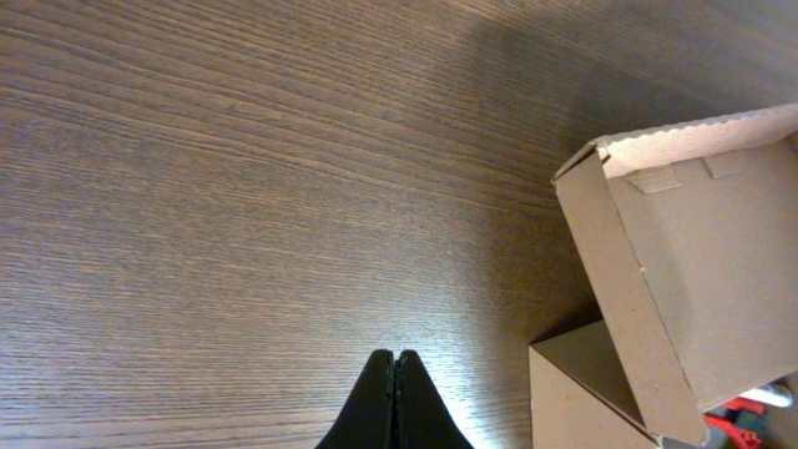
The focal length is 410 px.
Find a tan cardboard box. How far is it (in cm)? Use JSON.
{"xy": [677, 192], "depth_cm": 23.4}
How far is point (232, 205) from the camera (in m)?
0.203
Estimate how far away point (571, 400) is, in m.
0.249
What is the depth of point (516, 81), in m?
0.243
